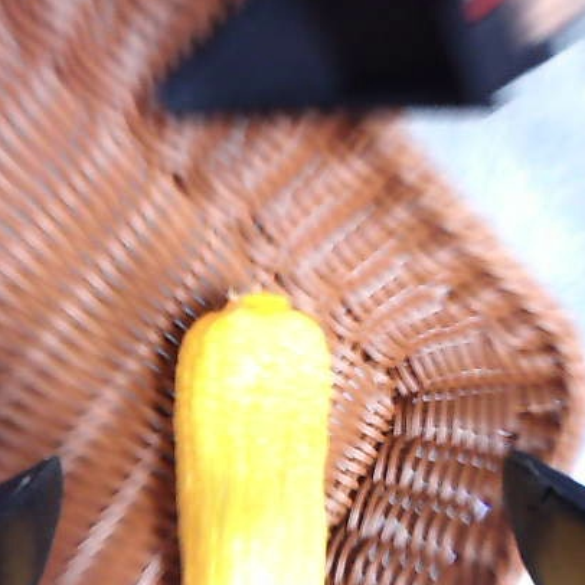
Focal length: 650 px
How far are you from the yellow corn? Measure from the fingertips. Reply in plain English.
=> Close to 0.063 meters.
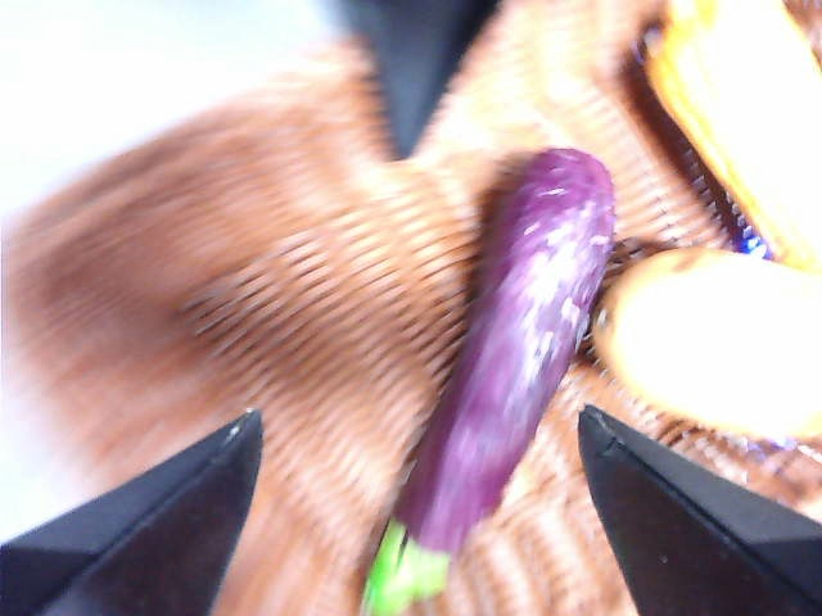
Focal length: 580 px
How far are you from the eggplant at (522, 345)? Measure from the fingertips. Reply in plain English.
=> Close to 0.058 meters.
